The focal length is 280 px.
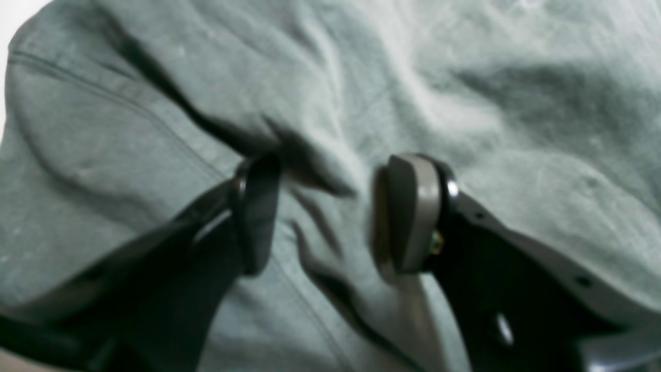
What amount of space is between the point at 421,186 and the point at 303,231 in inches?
2.00

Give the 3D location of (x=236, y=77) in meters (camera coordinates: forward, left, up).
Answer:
(0.113, 0.040, 0.045)

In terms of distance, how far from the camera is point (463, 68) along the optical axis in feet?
0.422

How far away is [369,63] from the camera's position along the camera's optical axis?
0.407ft

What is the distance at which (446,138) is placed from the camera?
0.388ft

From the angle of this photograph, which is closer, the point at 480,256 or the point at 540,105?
the point at 480,256

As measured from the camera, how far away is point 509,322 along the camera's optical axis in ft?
0.210

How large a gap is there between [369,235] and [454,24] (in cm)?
10.8

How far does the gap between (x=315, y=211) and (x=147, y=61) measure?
0.088 meters

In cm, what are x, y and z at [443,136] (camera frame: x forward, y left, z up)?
(11.9, -4.6, 2.2)

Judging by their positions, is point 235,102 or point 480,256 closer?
point 480,256

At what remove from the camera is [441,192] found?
84 millimetres

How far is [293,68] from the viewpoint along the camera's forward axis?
118mm

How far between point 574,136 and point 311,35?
0.132m

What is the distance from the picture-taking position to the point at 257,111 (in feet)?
0.367

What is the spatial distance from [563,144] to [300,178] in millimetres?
125

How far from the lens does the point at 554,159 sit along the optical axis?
12.8 centimetres

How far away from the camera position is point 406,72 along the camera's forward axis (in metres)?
0.126

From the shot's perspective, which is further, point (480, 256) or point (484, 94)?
point (484, 94)

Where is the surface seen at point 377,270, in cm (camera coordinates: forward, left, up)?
(11.0, -1.6, -3.2)

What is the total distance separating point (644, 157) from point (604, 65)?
4.7 cm
